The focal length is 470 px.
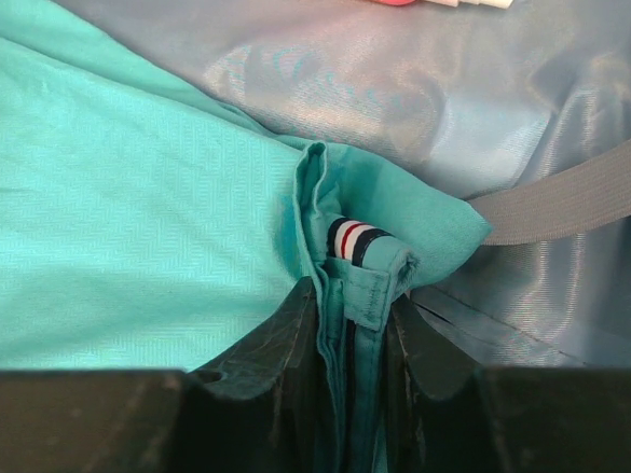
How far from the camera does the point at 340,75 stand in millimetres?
183

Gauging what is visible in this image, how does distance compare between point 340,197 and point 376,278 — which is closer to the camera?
point 376,278

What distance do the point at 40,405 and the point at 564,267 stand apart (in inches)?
5.67

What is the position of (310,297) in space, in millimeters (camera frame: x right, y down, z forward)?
(-1, 16, 126)

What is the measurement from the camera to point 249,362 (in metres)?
0.085

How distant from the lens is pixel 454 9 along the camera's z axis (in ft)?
0.639

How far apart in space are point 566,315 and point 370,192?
0.238 feet

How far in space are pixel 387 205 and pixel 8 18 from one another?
6.38 inches

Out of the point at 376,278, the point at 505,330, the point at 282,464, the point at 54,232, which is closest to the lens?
the point at 282,464

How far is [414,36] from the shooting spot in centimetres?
19.3

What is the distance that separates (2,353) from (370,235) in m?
0.129

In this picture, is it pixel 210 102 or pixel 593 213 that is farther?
pixel 210 102

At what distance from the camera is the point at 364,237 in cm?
12.7

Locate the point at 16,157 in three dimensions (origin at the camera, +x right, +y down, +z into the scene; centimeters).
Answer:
(-10.7, -2.8, 17.9)

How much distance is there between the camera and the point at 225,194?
15.8 centimetres

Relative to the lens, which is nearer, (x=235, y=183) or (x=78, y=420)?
(x=78, y=420)

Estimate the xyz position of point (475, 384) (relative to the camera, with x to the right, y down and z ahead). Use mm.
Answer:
(14, 12, 38)

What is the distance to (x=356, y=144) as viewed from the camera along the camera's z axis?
0.173 metres

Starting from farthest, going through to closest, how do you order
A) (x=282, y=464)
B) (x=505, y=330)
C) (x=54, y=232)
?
(x=54, y=232), (x=505, y=330), (x=282, y=464)

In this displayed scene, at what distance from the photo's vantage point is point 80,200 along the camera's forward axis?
172mm

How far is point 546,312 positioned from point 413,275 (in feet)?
0.165

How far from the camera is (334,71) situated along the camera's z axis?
0.184 m

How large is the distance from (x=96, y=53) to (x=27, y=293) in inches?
3.60
